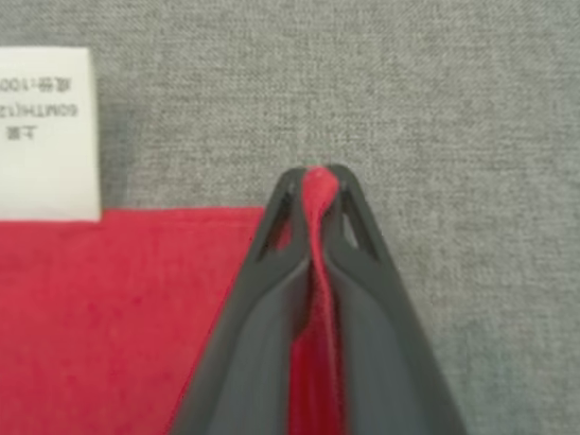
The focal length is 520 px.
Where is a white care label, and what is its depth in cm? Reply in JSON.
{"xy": [21, 87], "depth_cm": 9.7}
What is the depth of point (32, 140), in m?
0.098
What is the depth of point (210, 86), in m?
0.115
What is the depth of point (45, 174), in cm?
10.0
